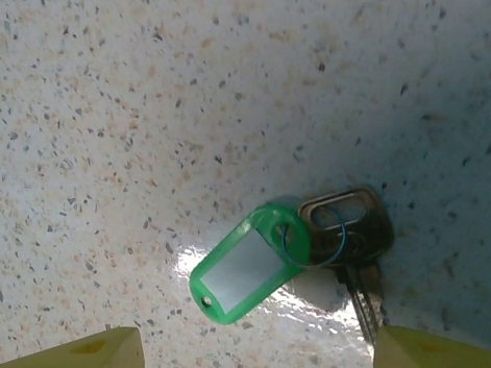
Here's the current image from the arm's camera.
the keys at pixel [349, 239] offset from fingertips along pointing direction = 2.6 cm
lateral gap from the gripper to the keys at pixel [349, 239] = right by 2.5 cm
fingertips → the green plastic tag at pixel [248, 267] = 3.2 cm
